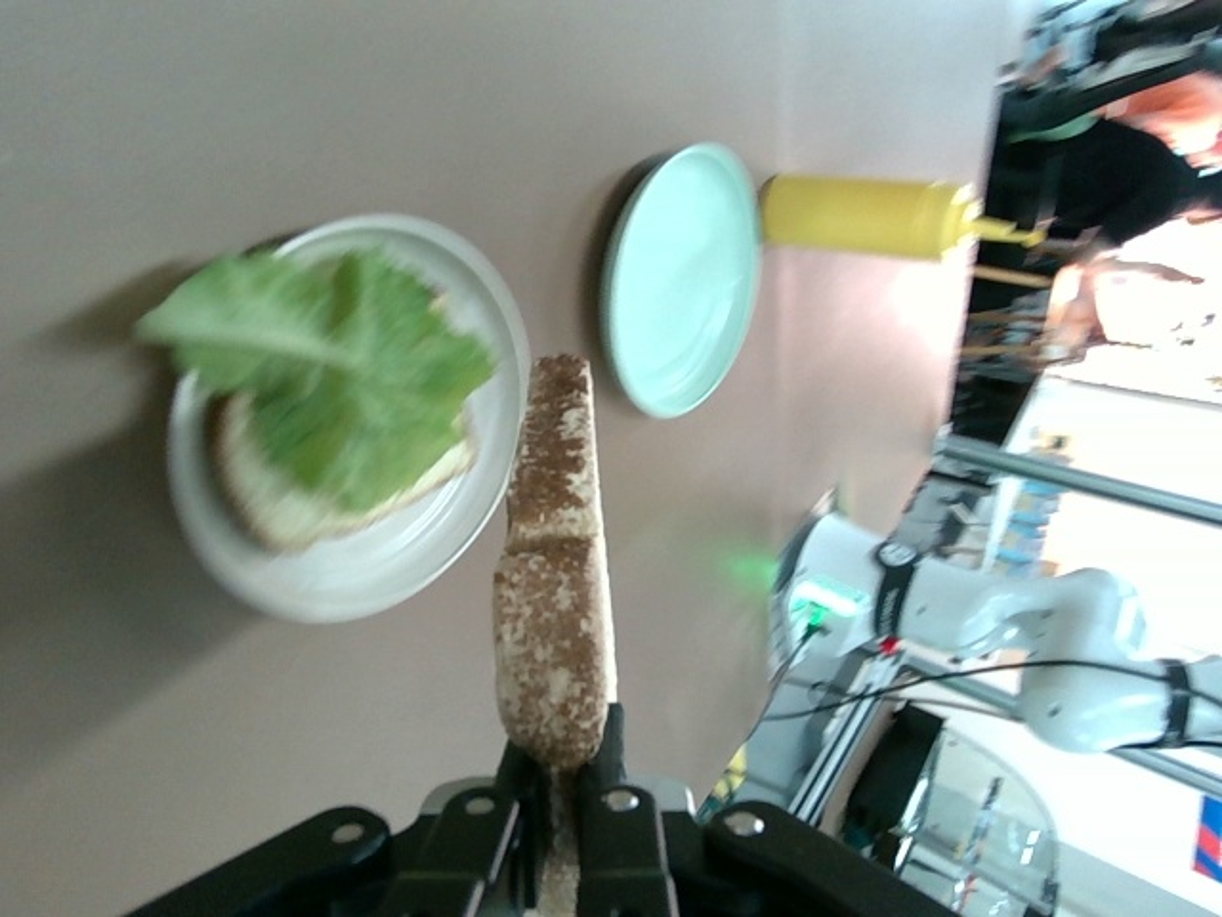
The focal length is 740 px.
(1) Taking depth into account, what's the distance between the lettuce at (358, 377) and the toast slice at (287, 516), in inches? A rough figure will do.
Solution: The lettuce at (358, 377) and the toast slice at (287, 516) sit about 3 in from each other.
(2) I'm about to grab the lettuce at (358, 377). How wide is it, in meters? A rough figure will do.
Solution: The real-world width of the lettuce at (358, 377) is close to 0.13 m.
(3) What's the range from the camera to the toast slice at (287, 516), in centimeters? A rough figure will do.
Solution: The toast slice at (287, 516) has a depth from the camera of 35 cm.
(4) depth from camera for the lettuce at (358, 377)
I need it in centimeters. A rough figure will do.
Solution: The lettuce at (358, 377) sits 32 cm from the camera.
